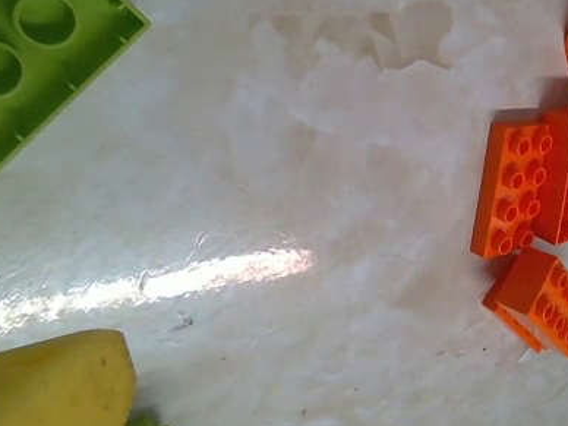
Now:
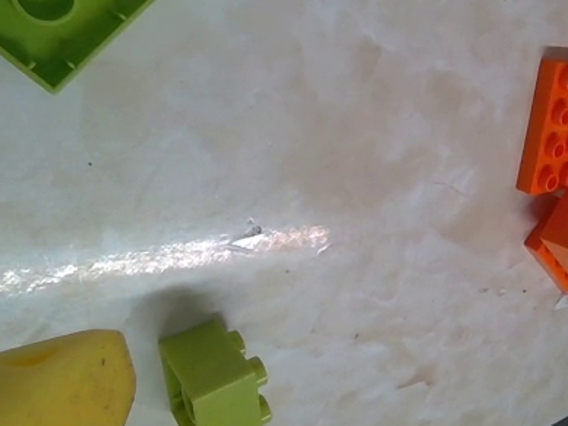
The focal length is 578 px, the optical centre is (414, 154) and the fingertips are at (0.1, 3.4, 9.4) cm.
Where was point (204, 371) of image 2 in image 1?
out of view
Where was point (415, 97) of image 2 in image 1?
[355, 174]
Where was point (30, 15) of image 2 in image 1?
out of view
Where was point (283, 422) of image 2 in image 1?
out of view
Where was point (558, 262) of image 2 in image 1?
[517, 322]
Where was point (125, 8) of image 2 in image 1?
[22, 127]
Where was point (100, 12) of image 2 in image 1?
out of view
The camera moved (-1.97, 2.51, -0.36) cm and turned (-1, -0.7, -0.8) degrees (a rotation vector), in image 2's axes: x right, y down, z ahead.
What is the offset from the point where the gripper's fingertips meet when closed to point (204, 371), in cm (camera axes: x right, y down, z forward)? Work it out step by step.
Same point in image 1: out of view, so can't triangulate
Depth ≈ 17.1 cm
Right of the camera = (x - centre x) · depth / focal length = (204 - 414) · 17.1 / 578 = -6.2 cm
Down from the camera = (y - centre y) · depth / focal length = (371 - 154) · 17.1 / 578 = 6.4 cm
Offset = (right, down, depth) - fingertips = (-6.2, 6.4, 17.1) - (0.1, 3.4, 9.4) = (-6.3, 3.0, 7.7) cm
Is that point where the fingertips would close? no
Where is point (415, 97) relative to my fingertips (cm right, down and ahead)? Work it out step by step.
Same point in image 1: (355, 174)
Lens distortion: small
Without the rotation = (355, 174) rotated by (1, 0.7, 0.8) degrees = (362, 163)
Disparity in y = 163 - 97 = 66 px
Pixels from centre = 163 - 154 = 9 px
Depth = (focal length · move down - pixels from centre · move ahead) / disparity = (578 · 2.51 - 9 · (-0.36)) / 66 = (1450.78 - (-3.24)) / 66 = 1454.02 / 66 = 22.0 cm
Right of the camera = (x - centre x) · depth / focal length = (415 - 414) · 22.0 / 578 = 0.0 cm
Down from the camera = (y - centre y) · depth / focal length = (97 - 154) · 22.0 / 578 = -2.2 cm
Offset = (right, down, depth) - fingertips = (0.0, -2.2, 22.0) - (0.1, 3.4, 9.4) = (-0.1, -5.6, 12.6) cm
Is that point where the fingertips would close? no
